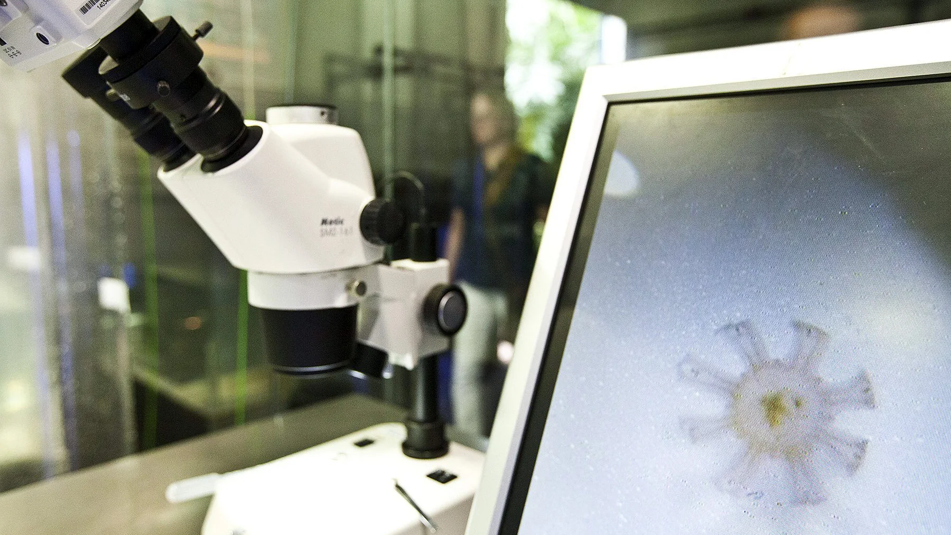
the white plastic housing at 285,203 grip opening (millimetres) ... 116
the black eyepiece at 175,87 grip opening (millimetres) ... 47
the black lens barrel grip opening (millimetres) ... 63
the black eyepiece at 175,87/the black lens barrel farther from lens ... black lens barrel
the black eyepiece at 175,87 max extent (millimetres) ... 98
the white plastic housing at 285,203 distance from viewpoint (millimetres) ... 468
